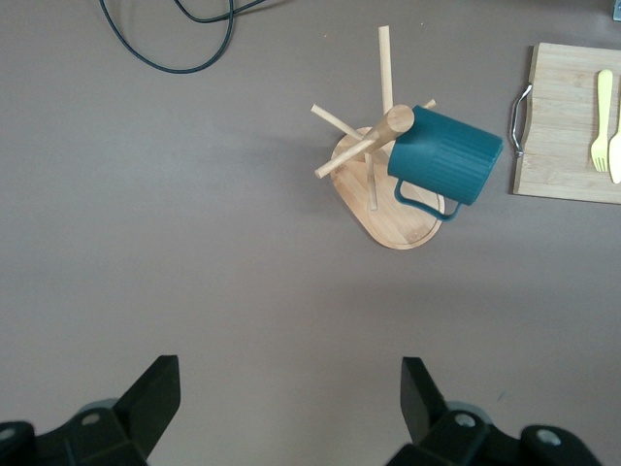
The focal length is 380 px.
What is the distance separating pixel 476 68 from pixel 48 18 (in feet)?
2.246

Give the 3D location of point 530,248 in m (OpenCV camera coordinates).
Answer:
(0.371, 0.019, 0.640)

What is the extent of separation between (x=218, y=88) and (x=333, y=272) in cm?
35.3

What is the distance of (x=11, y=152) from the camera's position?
0.604 m

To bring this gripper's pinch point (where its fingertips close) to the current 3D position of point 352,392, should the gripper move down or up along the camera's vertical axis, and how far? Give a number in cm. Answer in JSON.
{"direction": "down", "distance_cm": 21.2}

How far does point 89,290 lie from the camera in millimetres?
632

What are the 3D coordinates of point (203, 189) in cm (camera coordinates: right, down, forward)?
(-18.2, -7.8, 61.9)

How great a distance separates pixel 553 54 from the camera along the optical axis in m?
0.592

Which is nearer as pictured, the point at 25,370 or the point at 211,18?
the point at 211,18

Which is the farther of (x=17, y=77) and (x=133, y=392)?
(x=17, y=77)

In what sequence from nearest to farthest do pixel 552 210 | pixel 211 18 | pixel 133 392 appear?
pixel 133 392
pixel 211 18
pixel 552 210

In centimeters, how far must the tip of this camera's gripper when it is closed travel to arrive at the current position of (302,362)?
51.3

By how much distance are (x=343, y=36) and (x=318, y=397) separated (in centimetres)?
60.8

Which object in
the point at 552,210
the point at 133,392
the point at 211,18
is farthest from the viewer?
the point at 552,210

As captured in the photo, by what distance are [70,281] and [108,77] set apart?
34.1 cm

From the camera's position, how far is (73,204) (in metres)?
0.616

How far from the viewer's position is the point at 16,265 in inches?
24.56

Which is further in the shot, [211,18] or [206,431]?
[206,431]

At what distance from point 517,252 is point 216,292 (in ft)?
1.699

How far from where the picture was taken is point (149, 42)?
0.592 meters

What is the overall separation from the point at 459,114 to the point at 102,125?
58.2 centimetres

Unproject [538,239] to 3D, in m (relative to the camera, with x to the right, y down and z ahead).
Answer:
(0.384, 0.004, 0.639)

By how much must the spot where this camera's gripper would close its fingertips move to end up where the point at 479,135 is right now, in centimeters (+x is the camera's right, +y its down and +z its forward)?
(17.1, -16.1, 19.9)

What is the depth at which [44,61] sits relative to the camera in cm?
59.1

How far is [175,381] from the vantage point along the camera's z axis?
5.80 inches

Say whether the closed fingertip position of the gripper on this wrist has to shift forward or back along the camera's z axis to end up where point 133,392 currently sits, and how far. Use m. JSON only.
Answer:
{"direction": "back", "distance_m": 0.044}

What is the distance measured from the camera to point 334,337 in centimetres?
64.9
